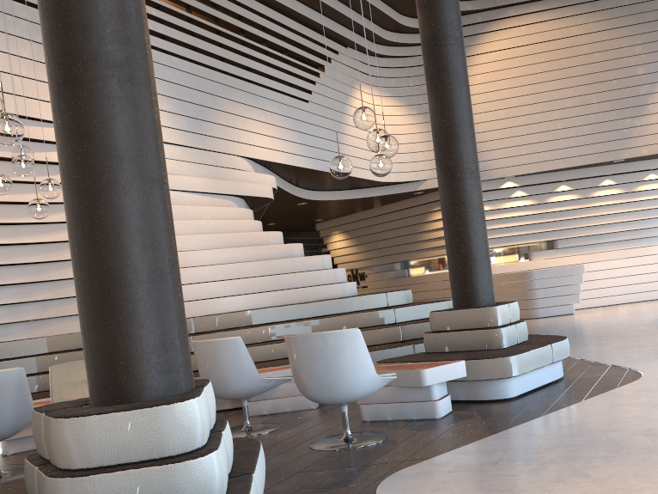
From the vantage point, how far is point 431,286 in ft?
53.2

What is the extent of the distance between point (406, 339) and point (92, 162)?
572 centimetres

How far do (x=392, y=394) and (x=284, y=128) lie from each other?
20.8 ft

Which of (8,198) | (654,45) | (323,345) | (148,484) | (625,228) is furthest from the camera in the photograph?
(625,228)

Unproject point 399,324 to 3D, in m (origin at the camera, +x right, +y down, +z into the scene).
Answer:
(0.77, 0.84, 8.16)

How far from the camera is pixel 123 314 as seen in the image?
2591mm

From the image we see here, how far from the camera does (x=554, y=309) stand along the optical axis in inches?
554

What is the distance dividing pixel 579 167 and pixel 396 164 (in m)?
3.43

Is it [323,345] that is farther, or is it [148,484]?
[323,345]

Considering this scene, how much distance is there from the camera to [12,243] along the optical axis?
7.10 m

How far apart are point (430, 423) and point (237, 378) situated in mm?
1460

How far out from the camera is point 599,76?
13.9m

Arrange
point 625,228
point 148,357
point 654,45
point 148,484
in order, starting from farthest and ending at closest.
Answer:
1. point 625,228
2. point 654,45
3. point 148,357
4. point 148,484

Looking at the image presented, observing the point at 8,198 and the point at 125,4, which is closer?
the point at 125,4

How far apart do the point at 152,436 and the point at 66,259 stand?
5.40 metres

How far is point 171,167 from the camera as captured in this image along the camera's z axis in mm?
8628

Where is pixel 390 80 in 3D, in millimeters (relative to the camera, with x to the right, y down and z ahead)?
(1164, -3137, 14606)

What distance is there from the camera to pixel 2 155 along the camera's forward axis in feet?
22.1

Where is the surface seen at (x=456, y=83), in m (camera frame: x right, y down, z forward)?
(1.10, -1.40, 6.63)

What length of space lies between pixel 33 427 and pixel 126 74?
1316 mm

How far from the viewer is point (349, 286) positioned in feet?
29.0

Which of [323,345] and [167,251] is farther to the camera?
[323,345]

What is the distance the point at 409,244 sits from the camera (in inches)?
650
